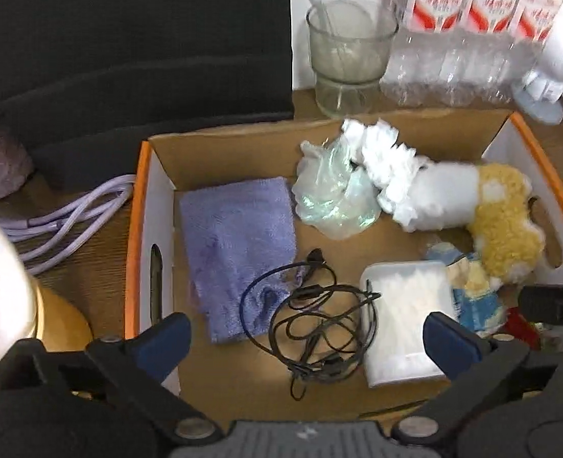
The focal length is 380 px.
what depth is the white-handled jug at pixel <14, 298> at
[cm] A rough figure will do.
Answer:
20 cm
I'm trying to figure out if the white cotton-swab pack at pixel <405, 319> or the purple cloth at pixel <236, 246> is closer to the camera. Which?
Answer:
the white cotton-swab pack
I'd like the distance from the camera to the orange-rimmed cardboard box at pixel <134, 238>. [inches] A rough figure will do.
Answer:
10 in
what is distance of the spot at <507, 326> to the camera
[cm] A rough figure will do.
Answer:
25 cm
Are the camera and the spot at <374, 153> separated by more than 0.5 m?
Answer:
no
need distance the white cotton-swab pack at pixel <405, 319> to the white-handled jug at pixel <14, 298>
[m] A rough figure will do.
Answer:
0.26 m
